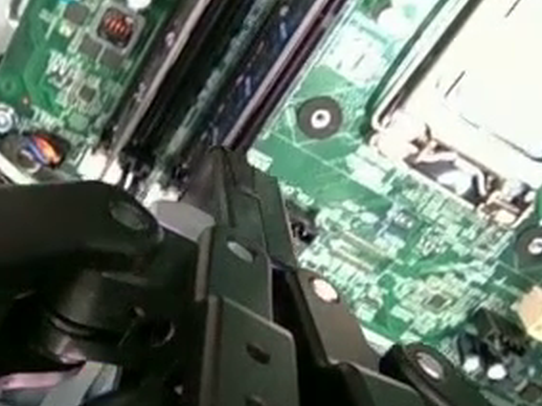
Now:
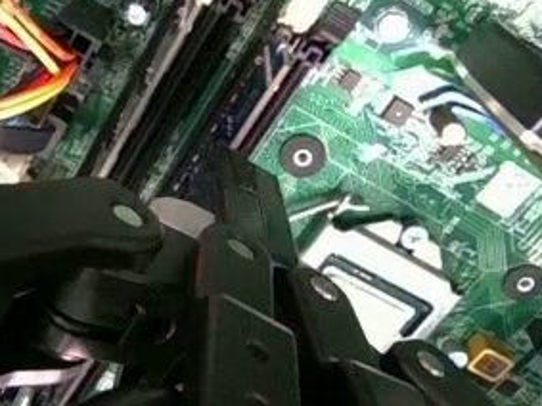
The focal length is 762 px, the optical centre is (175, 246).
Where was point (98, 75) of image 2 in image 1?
out of view
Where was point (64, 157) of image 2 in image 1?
out of view
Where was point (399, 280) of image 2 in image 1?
out of view
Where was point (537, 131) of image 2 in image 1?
out of view
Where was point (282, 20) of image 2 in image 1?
out of view
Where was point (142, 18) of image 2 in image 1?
out of view
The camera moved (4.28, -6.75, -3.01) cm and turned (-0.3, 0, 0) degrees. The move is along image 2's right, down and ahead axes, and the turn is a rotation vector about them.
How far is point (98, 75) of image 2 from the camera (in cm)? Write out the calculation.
Same point in image 1: out of view, so can't triangulate
Depth ≈ 18.8 cm
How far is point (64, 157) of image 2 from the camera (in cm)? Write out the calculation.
Same point in image 1: out of view, so can't triangulate
Depth ≈ 20.1 cm
